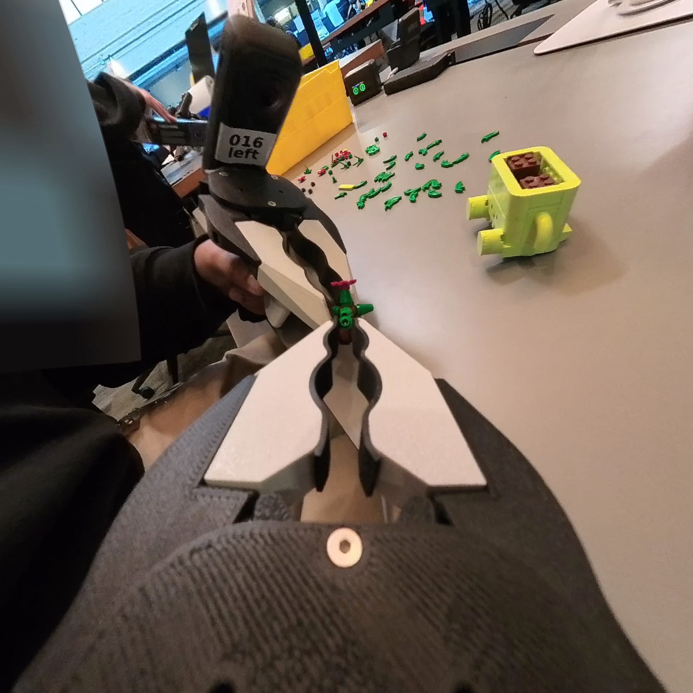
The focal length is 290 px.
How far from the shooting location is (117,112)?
61.8 centimetres

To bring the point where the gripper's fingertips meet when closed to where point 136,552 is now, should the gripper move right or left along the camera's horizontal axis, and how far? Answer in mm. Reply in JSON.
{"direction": "left", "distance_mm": 38}

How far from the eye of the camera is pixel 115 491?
8.63 inches

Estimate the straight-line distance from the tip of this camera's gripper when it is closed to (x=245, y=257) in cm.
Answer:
7.7

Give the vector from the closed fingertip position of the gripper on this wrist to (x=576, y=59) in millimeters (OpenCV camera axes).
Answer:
(276, -330, 197)

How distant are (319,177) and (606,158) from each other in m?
0.40

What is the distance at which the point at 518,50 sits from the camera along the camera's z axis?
45.8 centimetres

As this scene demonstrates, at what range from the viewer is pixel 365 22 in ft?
7.24

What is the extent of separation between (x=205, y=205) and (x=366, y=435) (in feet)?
0.62

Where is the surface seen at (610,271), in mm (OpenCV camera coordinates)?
(147, -42, 162)

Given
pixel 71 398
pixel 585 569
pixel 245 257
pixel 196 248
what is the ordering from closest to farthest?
pixel 585 569 < pixel 245 257 < pixel 196 248 < pixel 71 398

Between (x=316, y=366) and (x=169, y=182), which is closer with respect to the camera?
(x=316, y=366)

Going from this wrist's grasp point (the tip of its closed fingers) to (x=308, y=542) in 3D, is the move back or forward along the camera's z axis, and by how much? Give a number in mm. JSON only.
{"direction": "back", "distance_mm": 102}

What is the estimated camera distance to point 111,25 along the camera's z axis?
3.86 m

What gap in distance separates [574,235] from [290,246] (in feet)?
0.64

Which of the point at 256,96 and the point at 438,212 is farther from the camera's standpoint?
the point at 438,212

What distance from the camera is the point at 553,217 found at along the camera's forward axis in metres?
0.17

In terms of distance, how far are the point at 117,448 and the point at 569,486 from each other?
30.6 centimetres

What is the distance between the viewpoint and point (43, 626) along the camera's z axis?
0.15 metres

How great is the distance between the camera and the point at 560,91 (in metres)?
0.31

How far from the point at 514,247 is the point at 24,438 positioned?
35.9cm

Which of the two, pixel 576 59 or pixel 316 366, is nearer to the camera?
pixel 316 366

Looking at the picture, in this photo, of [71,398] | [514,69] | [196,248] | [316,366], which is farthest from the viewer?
[514,69]

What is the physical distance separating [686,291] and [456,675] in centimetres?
19.2

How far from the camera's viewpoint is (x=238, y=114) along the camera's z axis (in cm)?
18.4

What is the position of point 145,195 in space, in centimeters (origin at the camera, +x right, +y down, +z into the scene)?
(-55.2, -41.6, 79.8)

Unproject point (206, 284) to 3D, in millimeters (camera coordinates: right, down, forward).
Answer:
(-132, -59, 276)
